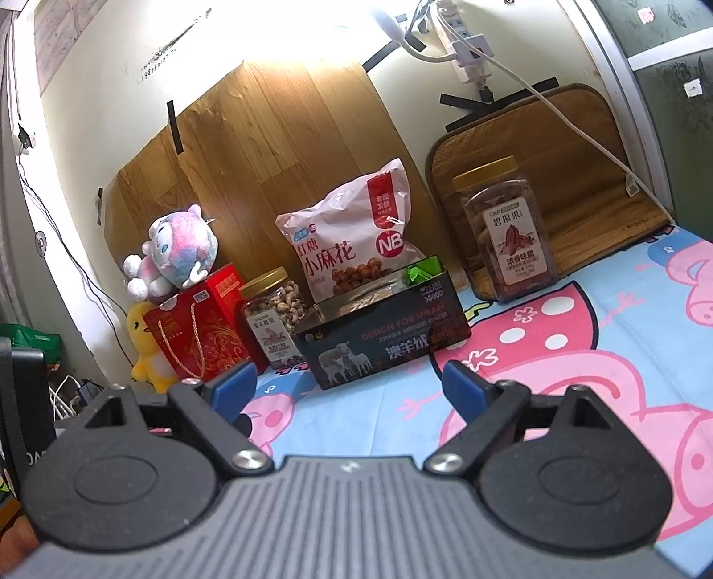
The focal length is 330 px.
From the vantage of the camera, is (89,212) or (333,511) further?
(89,212)

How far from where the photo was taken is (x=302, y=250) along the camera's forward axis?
1.824 ft

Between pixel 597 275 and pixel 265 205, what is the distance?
1.817ft

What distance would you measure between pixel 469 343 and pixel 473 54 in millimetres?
413

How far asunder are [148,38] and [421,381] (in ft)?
2.985

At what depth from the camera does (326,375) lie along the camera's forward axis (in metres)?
0.408

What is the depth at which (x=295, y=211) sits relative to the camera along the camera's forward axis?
23.37 inches

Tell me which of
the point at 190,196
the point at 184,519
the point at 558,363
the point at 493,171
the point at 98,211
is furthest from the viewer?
the point at 98,211

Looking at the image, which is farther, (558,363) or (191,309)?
(191,309)

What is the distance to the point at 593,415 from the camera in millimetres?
64

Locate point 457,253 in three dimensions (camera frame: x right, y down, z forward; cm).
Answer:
(19.0, -5.5, 54.9)

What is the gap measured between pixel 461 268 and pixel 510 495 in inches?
21.21

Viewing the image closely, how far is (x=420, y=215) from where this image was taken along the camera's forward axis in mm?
534

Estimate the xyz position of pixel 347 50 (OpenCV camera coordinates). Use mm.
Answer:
(1, -407, 473)

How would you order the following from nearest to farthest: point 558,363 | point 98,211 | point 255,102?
point 558,363, point 255,102, point 98,211

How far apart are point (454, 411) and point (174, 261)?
1.689ft

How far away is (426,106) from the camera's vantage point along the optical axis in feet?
1.594

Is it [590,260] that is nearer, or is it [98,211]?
[590,260]

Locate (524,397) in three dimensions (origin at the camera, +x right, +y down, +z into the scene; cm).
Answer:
(4.8, 3.1, 7.7)

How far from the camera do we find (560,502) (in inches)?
1.45

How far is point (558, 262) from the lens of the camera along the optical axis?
1.317ft

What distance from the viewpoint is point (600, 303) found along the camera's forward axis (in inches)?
10.83

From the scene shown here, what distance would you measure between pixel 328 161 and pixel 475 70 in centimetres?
29.5
